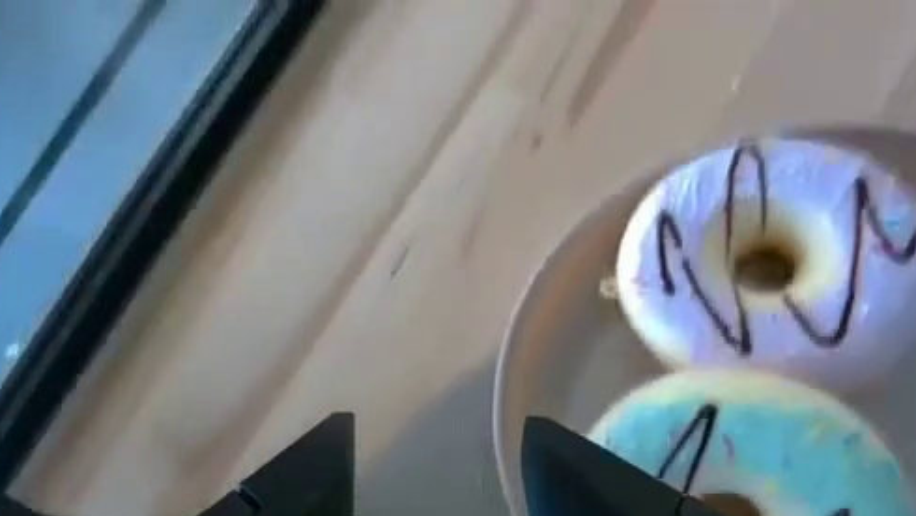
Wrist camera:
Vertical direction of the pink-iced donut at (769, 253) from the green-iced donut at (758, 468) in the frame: up
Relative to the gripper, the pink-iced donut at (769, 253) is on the right.
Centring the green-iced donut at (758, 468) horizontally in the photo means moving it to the left.
